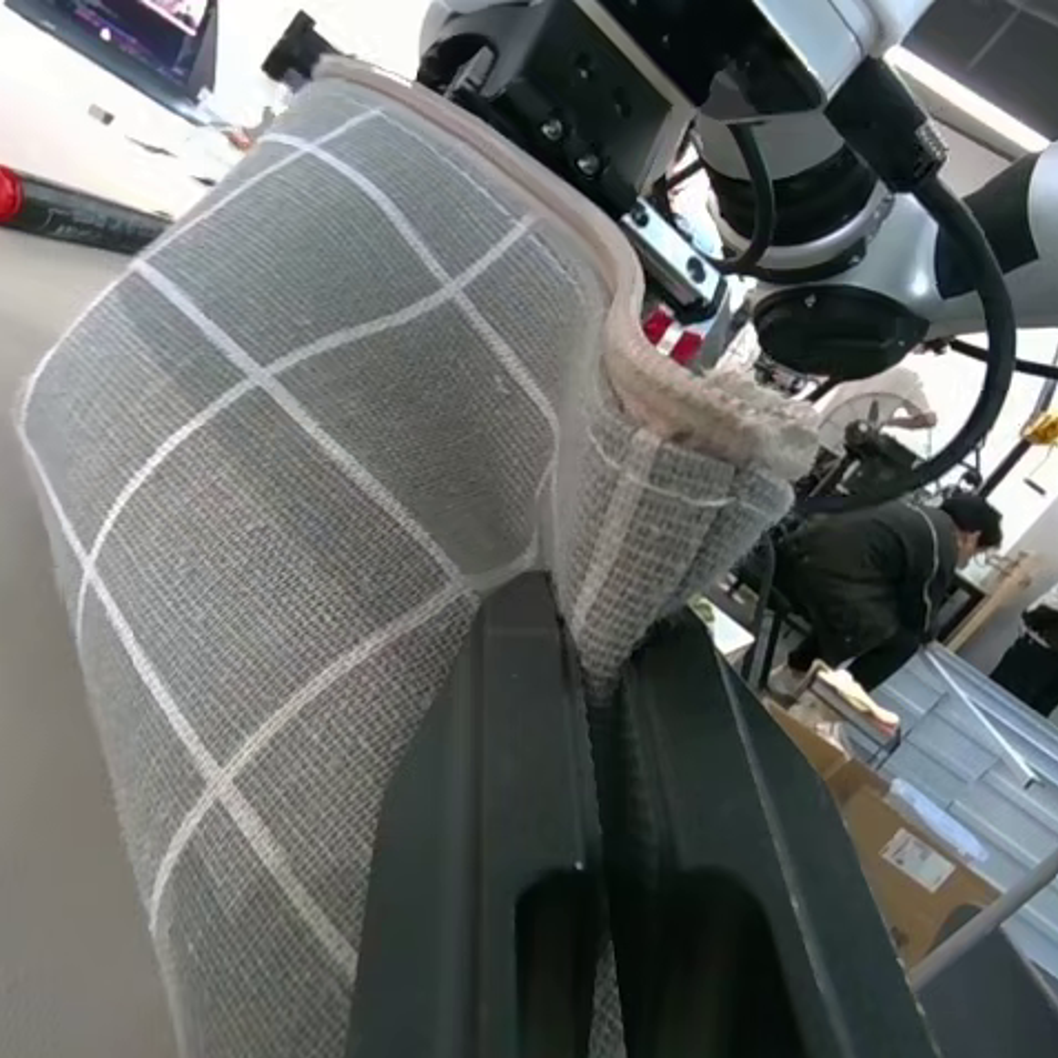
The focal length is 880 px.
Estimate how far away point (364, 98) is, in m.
0.154
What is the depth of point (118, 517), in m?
0.120
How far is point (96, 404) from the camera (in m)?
0.131
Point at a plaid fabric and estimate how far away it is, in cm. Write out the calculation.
Pixel: (333, 415)
Edge pixels: (118, 799), (574, 237)
Size in the image = sqrt((574 - 118)**2 + (799 - 237)**2) = 724 px
Physical size ~ 9.7 cm
Depth = focal length * physical size / size in the image = 880 * 9.7 / 724 = 11.8 cm
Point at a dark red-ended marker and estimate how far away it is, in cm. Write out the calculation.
Pixel: (23, 200)
Edge pixels: (58, 239), (74, 188)
Size in the image = sqrt((74 - 58)**2 + (239 - 188)**2) = 53 px
Physical size ~ 1.9 cm
Depth = focal length * physical size / size in the image = 880 * 1.9 / 53 = 31.5 cm
